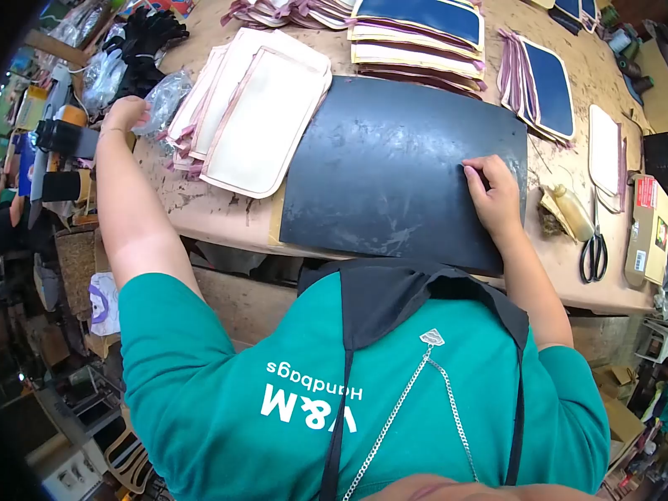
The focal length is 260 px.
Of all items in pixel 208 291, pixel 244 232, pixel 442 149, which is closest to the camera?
pixel 442 149

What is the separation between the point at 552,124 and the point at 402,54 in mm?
315

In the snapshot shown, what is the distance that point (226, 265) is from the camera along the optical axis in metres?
1.23

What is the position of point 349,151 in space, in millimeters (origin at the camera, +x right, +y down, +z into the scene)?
(22, -154, 378)

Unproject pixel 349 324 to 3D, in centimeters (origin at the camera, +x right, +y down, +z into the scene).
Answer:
(1.3, 6.7, 22.7)

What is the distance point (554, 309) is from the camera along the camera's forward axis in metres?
0.26

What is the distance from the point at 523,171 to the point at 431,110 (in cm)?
19.2

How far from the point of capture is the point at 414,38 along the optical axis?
0.30 meters

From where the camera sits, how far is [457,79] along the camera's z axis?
0.34 metres

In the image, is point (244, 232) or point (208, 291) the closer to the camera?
point (244, 232)

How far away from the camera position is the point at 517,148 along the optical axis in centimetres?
33.5

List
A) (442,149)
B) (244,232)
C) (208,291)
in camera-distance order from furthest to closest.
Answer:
(208,291) → (244,232) → (442,149)

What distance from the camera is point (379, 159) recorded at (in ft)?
1.23

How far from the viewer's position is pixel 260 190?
1.276 ft

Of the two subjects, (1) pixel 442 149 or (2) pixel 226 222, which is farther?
(2) pixel 226 222

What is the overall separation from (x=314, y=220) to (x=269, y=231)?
8.5 cm

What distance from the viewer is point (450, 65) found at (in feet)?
1.02

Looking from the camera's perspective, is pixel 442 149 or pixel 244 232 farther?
pixel 244 232

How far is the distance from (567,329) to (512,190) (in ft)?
0.74

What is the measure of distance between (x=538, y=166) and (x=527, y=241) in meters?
0.18

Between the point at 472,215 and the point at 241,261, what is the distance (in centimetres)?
107.8

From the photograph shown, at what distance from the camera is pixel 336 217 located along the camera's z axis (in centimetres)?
38.7

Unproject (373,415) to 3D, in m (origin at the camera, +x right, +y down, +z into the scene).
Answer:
(0.028, 0.128, 0.167)
